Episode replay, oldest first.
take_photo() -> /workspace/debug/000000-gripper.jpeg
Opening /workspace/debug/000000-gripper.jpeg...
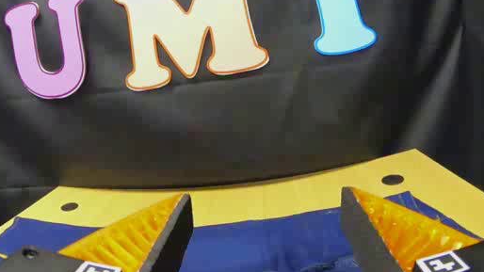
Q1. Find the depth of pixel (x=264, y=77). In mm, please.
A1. 813

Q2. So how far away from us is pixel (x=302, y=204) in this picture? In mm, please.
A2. 710

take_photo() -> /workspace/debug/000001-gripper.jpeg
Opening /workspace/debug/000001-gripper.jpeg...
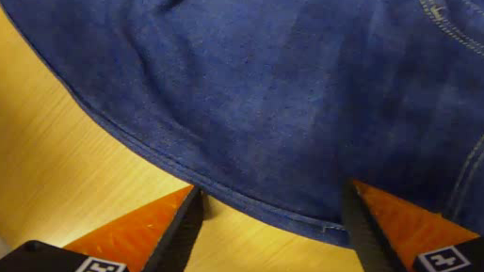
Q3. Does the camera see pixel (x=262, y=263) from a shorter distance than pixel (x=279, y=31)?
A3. No.

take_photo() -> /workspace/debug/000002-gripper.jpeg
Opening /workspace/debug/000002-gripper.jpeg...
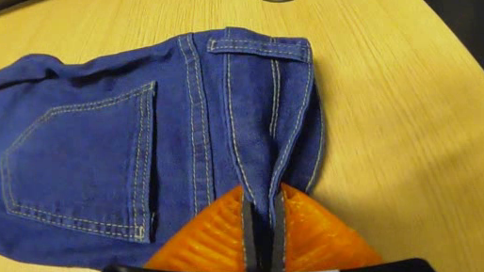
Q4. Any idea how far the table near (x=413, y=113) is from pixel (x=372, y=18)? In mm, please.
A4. 122

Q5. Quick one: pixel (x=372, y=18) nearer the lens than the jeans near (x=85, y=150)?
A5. No.

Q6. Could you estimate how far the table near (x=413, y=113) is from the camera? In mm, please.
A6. 200

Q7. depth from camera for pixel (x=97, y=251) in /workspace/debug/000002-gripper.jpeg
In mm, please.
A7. 154

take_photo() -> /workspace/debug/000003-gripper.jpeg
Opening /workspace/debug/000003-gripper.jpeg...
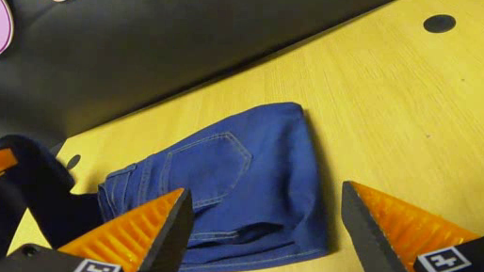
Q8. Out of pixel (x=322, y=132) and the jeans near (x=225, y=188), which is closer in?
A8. jeans near (x=225, y=188)

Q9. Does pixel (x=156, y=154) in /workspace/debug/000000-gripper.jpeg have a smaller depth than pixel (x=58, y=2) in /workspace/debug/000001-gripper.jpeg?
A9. No.

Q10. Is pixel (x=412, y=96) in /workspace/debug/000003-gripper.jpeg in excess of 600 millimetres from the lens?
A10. No.

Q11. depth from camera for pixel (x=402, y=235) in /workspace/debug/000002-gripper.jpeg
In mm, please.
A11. 158

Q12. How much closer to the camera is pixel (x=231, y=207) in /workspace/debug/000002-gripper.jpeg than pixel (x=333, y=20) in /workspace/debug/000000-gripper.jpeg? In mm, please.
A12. 630

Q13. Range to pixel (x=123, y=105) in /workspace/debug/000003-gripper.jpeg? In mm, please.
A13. 707

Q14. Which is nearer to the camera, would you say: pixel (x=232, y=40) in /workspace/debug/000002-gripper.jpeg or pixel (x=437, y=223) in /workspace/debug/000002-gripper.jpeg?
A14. pixel (x=437, y=223) in /workspace/debug/000002-gripper.jpeg

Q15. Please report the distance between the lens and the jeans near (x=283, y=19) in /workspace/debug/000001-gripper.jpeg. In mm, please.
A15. 146

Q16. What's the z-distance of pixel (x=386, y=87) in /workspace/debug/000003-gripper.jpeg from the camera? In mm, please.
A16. 402

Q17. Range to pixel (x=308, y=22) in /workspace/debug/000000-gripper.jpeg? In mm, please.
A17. 776

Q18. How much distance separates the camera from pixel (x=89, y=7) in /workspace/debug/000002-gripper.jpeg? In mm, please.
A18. 322

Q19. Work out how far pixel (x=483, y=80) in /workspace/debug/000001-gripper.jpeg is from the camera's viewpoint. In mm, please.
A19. 142

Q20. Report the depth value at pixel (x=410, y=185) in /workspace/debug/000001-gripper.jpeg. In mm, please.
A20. 153

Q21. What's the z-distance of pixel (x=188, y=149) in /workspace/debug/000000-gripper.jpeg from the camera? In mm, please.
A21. 880

